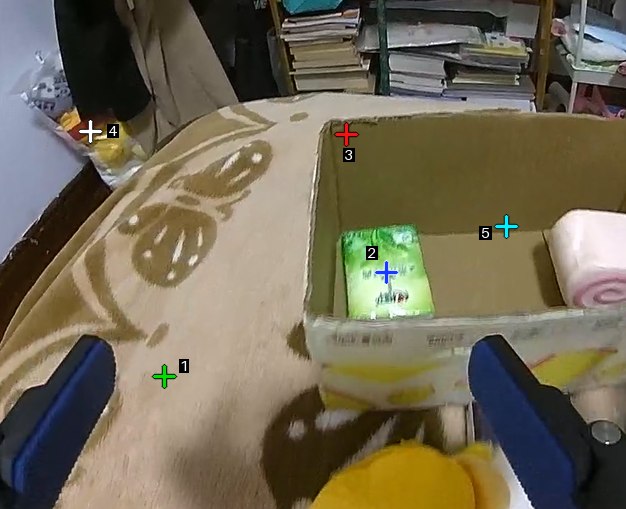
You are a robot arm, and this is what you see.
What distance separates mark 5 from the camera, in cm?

32.3 cm

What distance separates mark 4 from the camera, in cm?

98.5 cm

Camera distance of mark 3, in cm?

27.0 cm

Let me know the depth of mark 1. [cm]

29.4 cm

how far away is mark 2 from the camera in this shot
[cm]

27.6 cm

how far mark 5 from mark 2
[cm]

11.9 cm

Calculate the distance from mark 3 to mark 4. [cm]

95.3 cm

